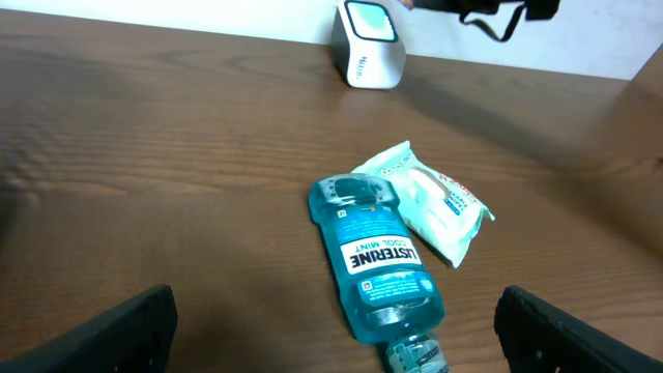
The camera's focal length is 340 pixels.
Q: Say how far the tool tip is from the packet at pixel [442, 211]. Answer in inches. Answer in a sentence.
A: The gap between the jaw tips and the packet at pixel [442, 211] is about 8.4 inches.
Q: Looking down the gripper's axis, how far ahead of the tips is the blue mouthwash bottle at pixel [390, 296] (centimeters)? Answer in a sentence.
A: Ignoring sideways offset, the blue mouthwash bottle at pixel [390, 296] is ahead of the fingertips along the gripper's pointing direction by 8.9 centimeters.
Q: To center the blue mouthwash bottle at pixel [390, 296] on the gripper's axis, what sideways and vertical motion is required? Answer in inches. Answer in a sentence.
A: To center the blue mouthwash bottle at pixel [390, 296] on the tool axis, the gripper moves 1.4 inches to the right and 3.3 inches down.
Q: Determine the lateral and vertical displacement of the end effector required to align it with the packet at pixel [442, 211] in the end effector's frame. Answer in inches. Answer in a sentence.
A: Aligning the claw with the packet at pixel [442, 211] in the gripper frame takes 3.7 inches to the right and 2.9 inches down.
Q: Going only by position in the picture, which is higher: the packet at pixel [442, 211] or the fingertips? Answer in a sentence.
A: In the picture, the packet at pixel [442, 211] appears higher than the fingertips.
